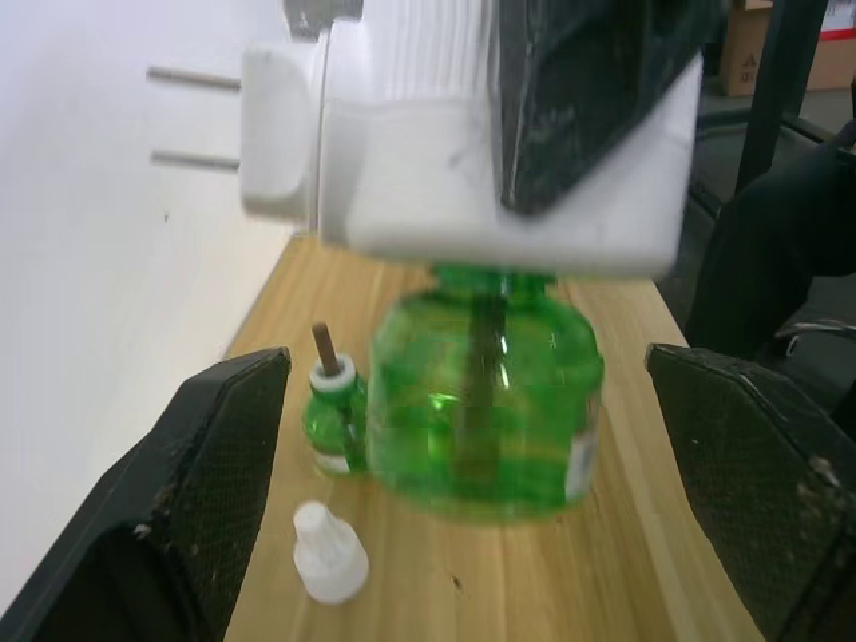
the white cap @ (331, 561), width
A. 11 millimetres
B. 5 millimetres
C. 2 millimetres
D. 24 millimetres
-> D
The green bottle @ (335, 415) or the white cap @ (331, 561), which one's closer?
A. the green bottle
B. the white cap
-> B
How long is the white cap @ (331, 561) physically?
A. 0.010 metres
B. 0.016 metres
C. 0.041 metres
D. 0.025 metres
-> C
